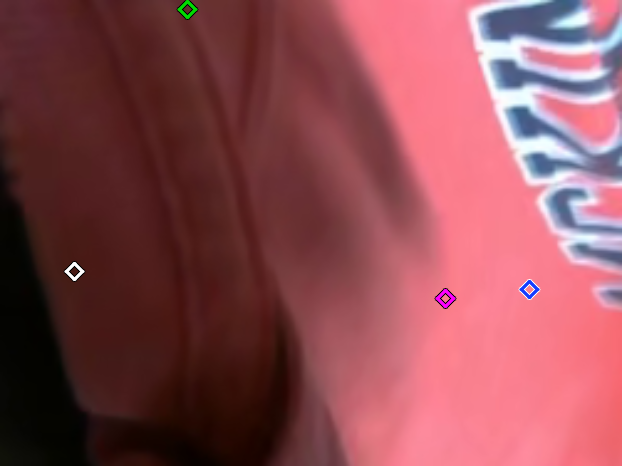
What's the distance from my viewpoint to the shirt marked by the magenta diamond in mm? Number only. 143
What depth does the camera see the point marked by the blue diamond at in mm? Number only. 170
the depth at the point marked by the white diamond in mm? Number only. 86
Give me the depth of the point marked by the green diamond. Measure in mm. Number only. 89
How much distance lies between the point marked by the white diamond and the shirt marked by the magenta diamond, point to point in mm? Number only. 81
